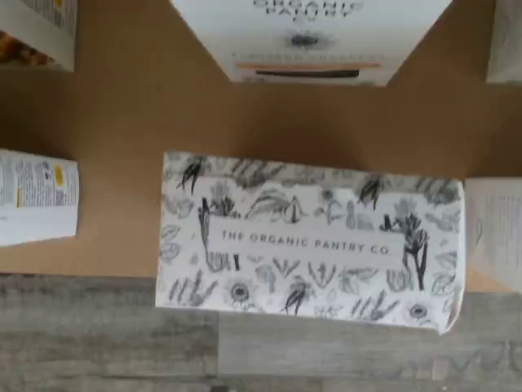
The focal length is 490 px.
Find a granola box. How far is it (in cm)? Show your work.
Pixel: (262, 237)
Edge pixels: (161, 228), (464, 256)
Span in pixels = √((464 − 161)² + (256 − 228)²) = 304 px
Actual span ≈ 12.1 cm
Depth = focal length × actual span ÷ span in pixels = 490 × 12.1 ÷ 304 = 19.5 cm
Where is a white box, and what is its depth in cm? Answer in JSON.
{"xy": [298, 41], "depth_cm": 26.7}
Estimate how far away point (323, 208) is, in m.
0.19
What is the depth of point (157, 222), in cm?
38.5
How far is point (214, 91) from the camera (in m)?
0.38
